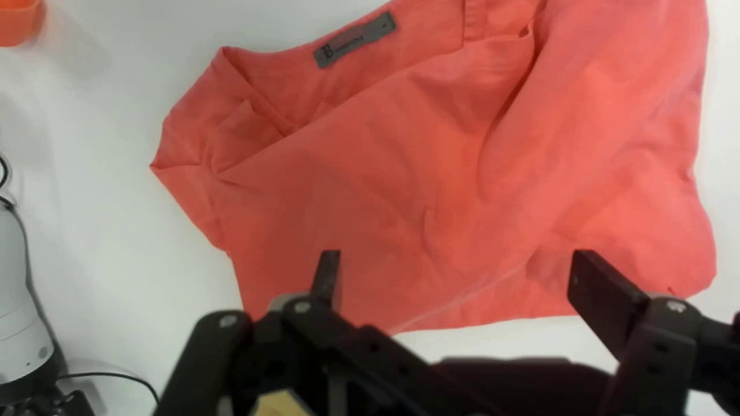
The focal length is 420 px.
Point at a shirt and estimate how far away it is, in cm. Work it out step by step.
Pixel: (392, 191)
Endpoints: (155, 174), (695, 158)
Apparent size = sqrt((695 - 155)**2 + (174 - 158)**2) = 540 px
True size ~ 41.1 cm
Distance = focal length * true size / apparent size = 420 * 41.1 / 540 = 32.0 cm
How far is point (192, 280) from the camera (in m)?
0.434
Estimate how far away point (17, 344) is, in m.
0.484
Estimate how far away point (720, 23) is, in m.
0.248
